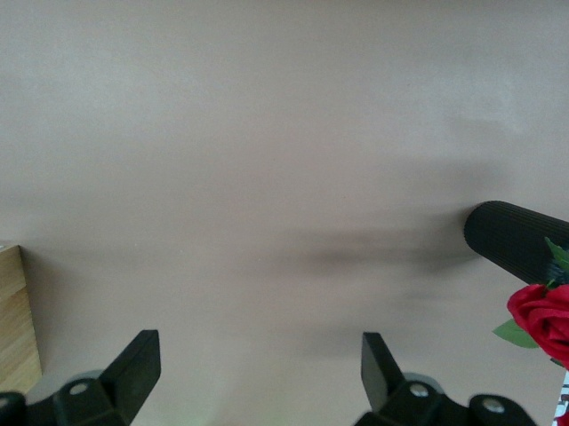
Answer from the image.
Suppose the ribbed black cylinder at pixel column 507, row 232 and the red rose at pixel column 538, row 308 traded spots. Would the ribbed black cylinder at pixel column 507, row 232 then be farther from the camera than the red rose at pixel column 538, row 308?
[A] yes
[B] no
B
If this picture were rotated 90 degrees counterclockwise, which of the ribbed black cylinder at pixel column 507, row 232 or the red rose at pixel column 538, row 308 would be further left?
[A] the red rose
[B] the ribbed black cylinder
B
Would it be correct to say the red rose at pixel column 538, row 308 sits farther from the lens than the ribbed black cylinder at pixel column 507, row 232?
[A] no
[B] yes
A
